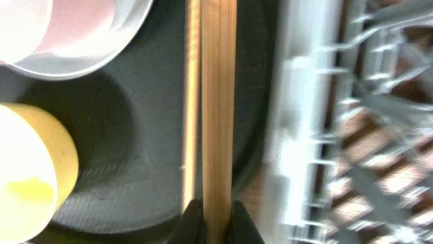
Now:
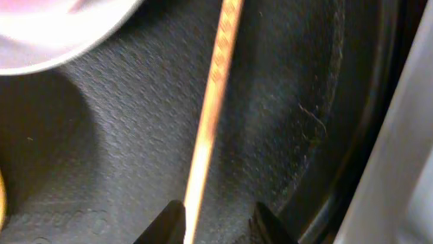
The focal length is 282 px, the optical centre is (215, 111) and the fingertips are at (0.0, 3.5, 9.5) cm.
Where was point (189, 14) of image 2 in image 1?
[174, 23]
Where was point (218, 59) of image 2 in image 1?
[193, 46]
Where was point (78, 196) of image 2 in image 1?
[122, 150]
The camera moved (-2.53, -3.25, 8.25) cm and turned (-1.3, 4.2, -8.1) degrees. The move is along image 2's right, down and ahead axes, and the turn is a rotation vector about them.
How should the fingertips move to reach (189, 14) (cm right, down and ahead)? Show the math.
Same point in image 1: (174, 23)
Lens distortion: small
With the camera's turn undone = (174, 23) rotated by (1.3, -4.2, 8.1) degrees = (166, 8)
Shift in x = 166 - 189 = -23 px
Pixels from centre = 166 - 215 = -49 px
Depth = (focal length × move right - pixels from centre × move ahead) / shift = (282 × (-2.53) - (-49) × 8.25) / (-23) = (-713.46 - (-404.25)) / (-23) = -309.21 / (-23) = 13.4 cm
Right of the camera = (x - centre x) × depth / focal length = (189 - 215) × 13.4 / 282 = -1.2 cm
Down from the camera = (y - centre y) × depth / focal length = (14 - 111) × 13.4 / 282 = -4.6 cm
Offset = (right, down, depth) - fingertips = (-1.2, -4.6, 13.4) - (0.0, 3.5, 9.5) = (-1.2, -8.1, 3.9) cm
Is that point where the fingertips would close? no
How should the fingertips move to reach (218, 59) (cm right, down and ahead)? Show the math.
Same point in image 1: (193, 46)
Lens distortion: small
With the camera's turn undone = (193, 46) rotated by (1.3, -4.2, 8.1) degrees = (182, 35)
Shift in x = 182 - 218 = -36 px
Pixels from centre = 182 - 215 = -33 px
Depth = (focal length × move right - pixels from centre × move ahead) / shift = (282 × (-2.53) - (-33) × 8.25) / (-36) = (-713.46 - (-272.25)) / (-36) = -441.21 / (-36) = 12.3 cm
Right of the camera = (x - centre x) × depth / focal length = (218 - 215) × 12.3 / 282 = 0.1 cm
Down from the camera = (y - centre y) × depth / focal length = (59 - 111) × 12.3 / 282 = -2.3 cm
Offset = (right, down, depth) - fingertips = (0.1, -2.3, 12.3) - (0.0, 3.5, 9.5) = (0.1, -5.8, 2.8) cm
Is that point where the fingertips would close? no
